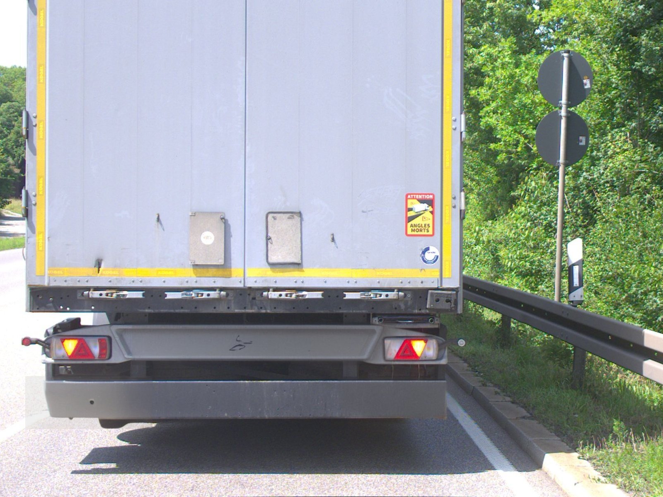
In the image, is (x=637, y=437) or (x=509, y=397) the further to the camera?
(x=509, y=397)

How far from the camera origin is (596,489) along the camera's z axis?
769cm

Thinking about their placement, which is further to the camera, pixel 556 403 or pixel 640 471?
pixel 556 403

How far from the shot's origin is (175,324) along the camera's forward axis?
33.7 ft

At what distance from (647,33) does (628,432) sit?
9.01 metres

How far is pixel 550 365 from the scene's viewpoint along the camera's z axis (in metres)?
13.8

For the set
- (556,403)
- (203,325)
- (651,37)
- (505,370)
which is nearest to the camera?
(556,403)

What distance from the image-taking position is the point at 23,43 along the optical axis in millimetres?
8297

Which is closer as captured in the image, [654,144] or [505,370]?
[505,370]

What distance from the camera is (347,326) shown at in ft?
34.3

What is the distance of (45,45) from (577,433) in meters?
4.23

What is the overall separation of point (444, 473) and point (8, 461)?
271 cm

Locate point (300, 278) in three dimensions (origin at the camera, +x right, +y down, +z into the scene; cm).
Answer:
(-18, 17, 817)

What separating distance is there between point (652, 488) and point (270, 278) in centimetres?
241

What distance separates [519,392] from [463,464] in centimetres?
295

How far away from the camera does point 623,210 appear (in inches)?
805

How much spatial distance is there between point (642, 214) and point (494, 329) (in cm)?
245

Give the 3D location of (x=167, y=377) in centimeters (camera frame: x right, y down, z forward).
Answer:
(-104, 81, 905)

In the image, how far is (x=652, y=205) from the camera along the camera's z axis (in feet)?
65.8

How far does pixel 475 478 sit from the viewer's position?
335 inches

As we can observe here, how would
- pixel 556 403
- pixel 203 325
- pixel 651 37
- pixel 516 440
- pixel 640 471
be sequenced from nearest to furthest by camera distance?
pixel 640 471 < pixel 516 440 < pixel 556 403 < pixel 203 325 < pixel 651 37

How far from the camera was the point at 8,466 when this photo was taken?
347 inches

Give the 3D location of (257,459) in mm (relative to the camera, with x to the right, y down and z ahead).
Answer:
(-483, 1358, 9206)
